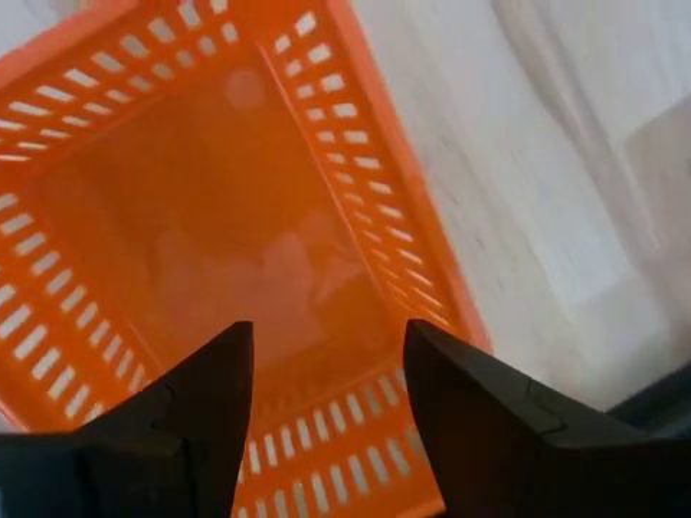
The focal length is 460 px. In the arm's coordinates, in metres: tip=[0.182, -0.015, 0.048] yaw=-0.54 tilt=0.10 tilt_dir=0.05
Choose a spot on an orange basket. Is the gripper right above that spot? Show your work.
Orange basket: at (154, 186)
Where the gripper would land: (295, 256)
Error right in the image ≈ -0.050 m
Error up in the image ≈ 0.027 m
Image right, in the arm's axes = (cos(yaw), sin(yaw)) = (cos(-0.54), sin(-0.54)) = (0.858, -0.514)
Image up, in the arm's axes = (-sin(yaw), cos(yaw)) = (0.514, 0.858)
Move = error right × image right + error up × image up = -0.050 × (0.858, -0.514) + 0.027 × (0.514, 0.858) = (-0.029, 0.049) m
Target = tip + move = (0.182, -0.015) + (-0.029, 0.049) = (0.153, 0.034) m
Length of the move = √((-0.029)² + 0.049²) = 0.057 m
Lined up (within 0.02 m)? 0.057 ≥ 0.02, so no
